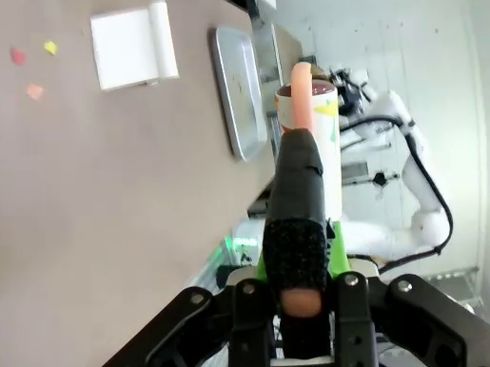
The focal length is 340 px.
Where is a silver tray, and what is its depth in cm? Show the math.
Pixel: (234, 56)
Endpoints: (228, 27), (252, 156)
Span in pixels = √((252 - 228)² + (156 - 27)²) = 131 px
Real span ≈ 38.1 cm
Depth = focal length × real span / span in pixels = 340 × 38.1 / 131 = 98.9 cm
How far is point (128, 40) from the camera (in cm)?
43.0
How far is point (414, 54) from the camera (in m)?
3.55
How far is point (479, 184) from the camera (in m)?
3.62
